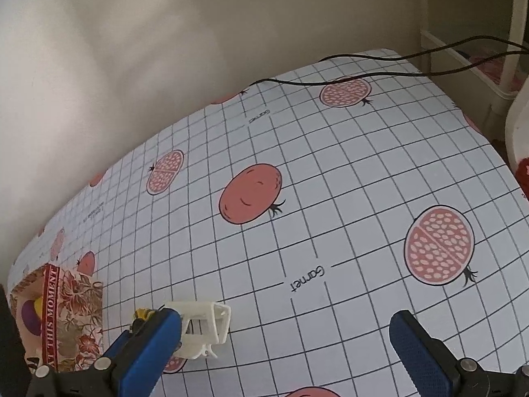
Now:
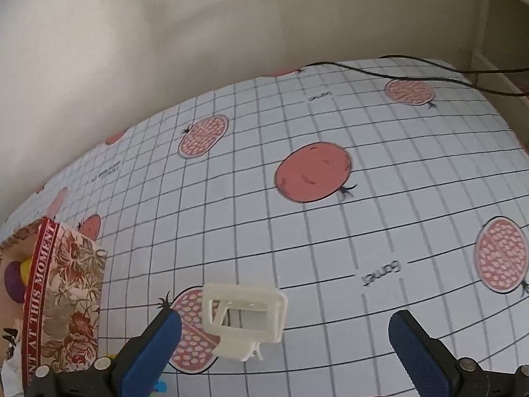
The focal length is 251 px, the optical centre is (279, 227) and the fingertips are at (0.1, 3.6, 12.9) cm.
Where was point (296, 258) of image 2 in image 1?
[237, 272]
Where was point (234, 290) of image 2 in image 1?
[191, 305]
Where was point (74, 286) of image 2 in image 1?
[78, 314]
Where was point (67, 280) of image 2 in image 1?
[72, 311]
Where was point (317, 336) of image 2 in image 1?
[257, 336]
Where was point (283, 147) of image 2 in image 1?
[226, 174]
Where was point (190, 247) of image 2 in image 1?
[161, 272]
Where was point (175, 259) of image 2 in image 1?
[151, 284]
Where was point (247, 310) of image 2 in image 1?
[204, 320]
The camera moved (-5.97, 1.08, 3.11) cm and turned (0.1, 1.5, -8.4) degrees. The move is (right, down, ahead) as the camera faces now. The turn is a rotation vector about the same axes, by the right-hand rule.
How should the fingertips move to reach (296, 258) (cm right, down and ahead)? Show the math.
Match in image 1: (237, 272)
Lens distortion: small
Corrected for the turn = (237, 272) rotated by (-0.1, -1.5, 8.4) degrees = (224, 266)
Parallax in x = 224 − 296 = -72 px
Pixels from centre = 224 − 279 = -55 px
Depth = (focal length × move right − pixels from centre × move ahead) / parallax = (251 × (-5.97) − (-55) × 3.11) / (-72) = (-1498.47 − (-171.05)) / (-72) = -1327.42 / (-72) = 18.4 cm
Right of the camera = (x − centre x) × depth / focal length = (296 − 279) × 18.4 / 251 = 1.2 cm
Down from the camera = (y − centre y) × depth / focal length = (258 − 227) × 18.4 / 251 = 2.3 cm
Offset = (right, down, depth) − fingertips = (1.2, 2.3, 18.4) − (0.1, 3.6, 12.9) = (1.1, -1.3, 5.5) cm
Between the fingers? no
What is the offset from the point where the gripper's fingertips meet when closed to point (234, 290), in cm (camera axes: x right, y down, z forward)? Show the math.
Match in image 1: (191, 305)
Lens distortion: too large to triangulate
Estimated depth ≈ 15.8 cm
Right of the camera ≈ -2.9 cm
Down from the camera ≈ 4.1 cm
Offset = (right, down, depth) − fingertips = (-2.9, 4.1, 15.8) − (0.1, 3.6, 12.9) = (-3.0, 0.5, 2.9) cm
Between the fingers? no
